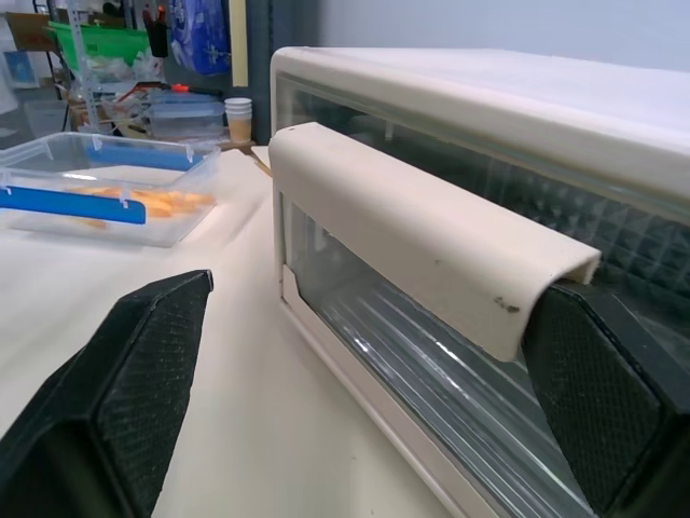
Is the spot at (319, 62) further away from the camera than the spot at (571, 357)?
yes
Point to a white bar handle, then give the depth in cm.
(410, 232), 11.2 cm
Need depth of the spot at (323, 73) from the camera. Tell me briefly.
It's 19.9 cm away.
